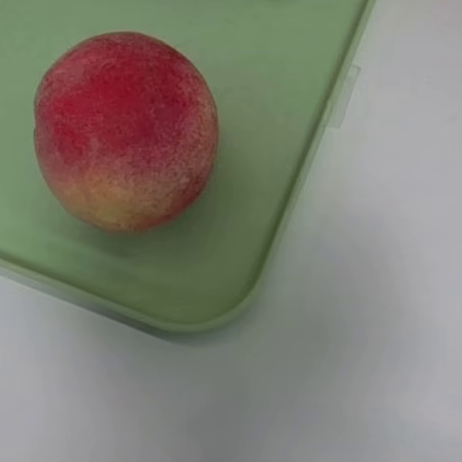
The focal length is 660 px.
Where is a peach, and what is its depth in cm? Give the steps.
Position in the image: (123, 96)
Edge pixels: (126, 33), (126, 231)
Apparent size = 231 - 33 = 198 px
Physical size ≈ 7.2 cm
Distance = focal length × physical size / apparent size = 660 × 7.2 / 198 = 24.0 cm
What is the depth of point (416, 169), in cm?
27.7
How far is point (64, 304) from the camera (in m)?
0.294
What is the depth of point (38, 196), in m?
0.304
